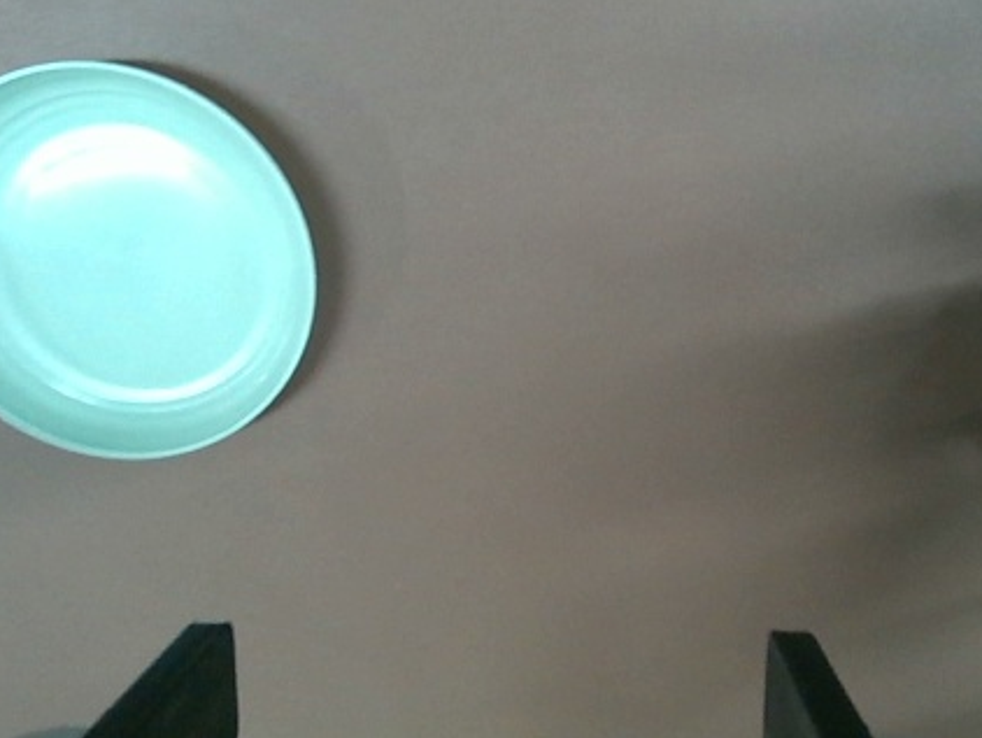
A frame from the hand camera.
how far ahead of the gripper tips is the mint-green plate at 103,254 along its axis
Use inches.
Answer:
~11.9 in
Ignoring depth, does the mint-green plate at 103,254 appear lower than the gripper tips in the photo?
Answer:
No
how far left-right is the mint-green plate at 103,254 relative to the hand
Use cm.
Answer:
Left by 22.2 cm
